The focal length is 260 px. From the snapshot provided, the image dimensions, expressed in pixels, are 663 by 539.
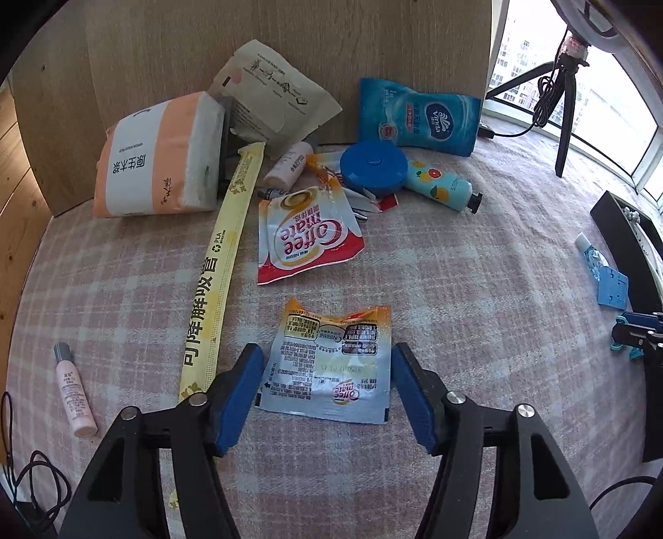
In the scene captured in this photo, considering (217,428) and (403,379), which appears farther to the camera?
(403,379)

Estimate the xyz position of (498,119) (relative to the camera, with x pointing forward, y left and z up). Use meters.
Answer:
(0.283, -0.280, 0.266)

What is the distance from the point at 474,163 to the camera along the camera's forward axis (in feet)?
0.676

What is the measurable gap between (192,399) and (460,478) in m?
0.084

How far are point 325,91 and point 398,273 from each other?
0.478 ft

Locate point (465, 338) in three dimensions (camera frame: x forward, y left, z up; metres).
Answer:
(0.126, -0.078, -0.032)

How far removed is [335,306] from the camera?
13.6 cm

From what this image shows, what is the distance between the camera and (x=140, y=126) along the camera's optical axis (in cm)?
11.7

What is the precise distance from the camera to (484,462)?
0.091m

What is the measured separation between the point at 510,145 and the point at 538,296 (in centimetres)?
23.8

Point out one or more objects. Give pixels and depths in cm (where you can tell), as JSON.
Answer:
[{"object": "tissue pack", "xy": [162, 162], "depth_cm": 12.4}, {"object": "Coffee-mate bag", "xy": [307, 232], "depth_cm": 14.9}, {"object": "sachet", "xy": [330, 369], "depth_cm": 11.6}, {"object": "wooden board", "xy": [297, 31]}, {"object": "long yellow strip", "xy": [220, 270], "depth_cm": 12.9}, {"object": "blue disc", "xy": [373, 166], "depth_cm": 16.4}]

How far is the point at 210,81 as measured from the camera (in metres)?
0.145

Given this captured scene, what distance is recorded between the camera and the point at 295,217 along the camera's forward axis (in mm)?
150

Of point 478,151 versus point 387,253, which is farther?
point 478,151

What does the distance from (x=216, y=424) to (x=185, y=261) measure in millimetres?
121

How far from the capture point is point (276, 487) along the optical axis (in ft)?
0.296

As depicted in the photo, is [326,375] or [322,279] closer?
[326,375]

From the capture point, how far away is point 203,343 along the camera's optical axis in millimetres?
111
